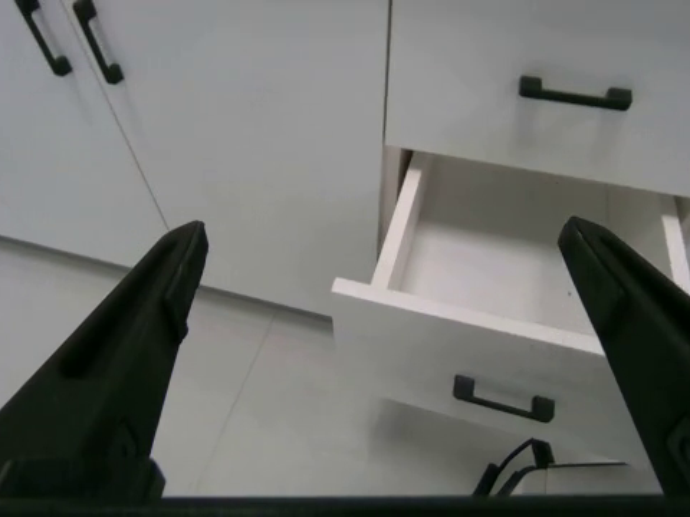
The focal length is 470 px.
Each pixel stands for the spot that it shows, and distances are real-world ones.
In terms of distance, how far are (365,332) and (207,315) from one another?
0.65m

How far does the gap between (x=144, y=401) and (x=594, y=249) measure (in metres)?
0.10

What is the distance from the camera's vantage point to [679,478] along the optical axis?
0.08m

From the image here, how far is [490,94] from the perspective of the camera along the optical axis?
48.7 cm

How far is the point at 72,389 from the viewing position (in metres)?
0.07

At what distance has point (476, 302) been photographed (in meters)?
0.63

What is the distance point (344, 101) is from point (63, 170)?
53.6 centimetres

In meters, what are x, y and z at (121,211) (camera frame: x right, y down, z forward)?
(-0.394, -0.082, 0.842)

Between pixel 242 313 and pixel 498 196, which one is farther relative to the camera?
pixel 242 313

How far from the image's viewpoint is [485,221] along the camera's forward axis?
2.368 ft

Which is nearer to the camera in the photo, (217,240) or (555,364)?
(555,364)

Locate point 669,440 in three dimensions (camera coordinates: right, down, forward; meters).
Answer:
(0.060, 0.034, 0.084)

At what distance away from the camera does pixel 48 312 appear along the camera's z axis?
1048 mm

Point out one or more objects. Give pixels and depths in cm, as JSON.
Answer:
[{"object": "drawer", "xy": [526, 266], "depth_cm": 67.0}]

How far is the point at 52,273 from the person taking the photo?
1.11 meters

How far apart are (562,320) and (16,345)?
1.06m

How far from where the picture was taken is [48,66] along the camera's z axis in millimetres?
638

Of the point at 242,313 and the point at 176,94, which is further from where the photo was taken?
the point at 242,313
